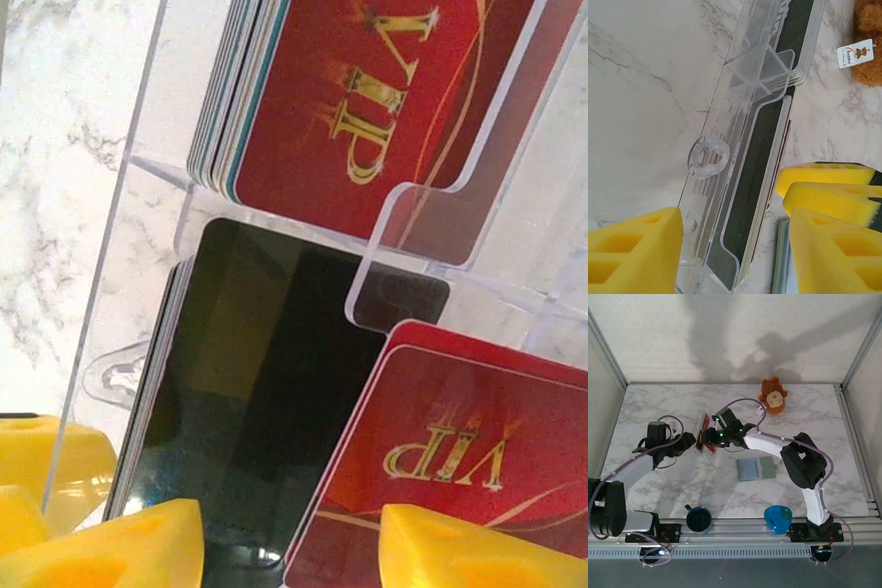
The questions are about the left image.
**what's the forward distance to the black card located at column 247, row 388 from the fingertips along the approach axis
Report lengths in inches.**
0.6 inches

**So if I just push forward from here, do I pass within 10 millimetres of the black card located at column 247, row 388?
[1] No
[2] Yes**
1

